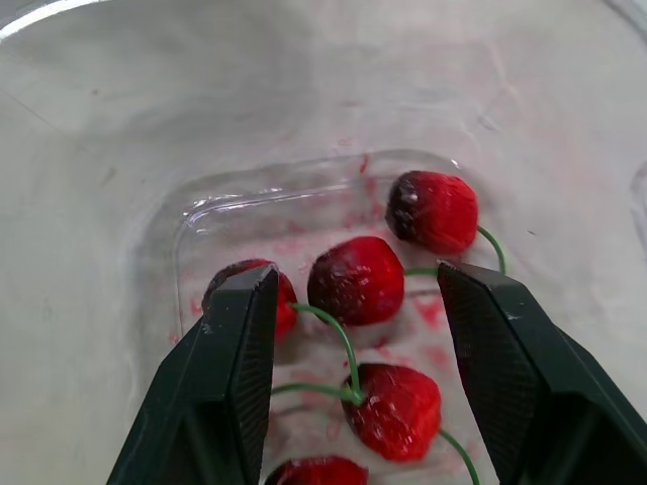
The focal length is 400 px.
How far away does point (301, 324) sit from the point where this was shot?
Maybe 13.5 centimetres.

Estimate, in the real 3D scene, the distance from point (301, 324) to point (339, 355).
It's about 1.6 centimetres.

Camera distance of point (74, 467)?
Maybe 12.4 centimetres.

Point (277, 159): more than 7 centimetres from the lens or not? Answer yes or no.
Yes.

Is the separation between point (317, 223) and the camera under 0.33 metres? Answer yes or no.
Yes.

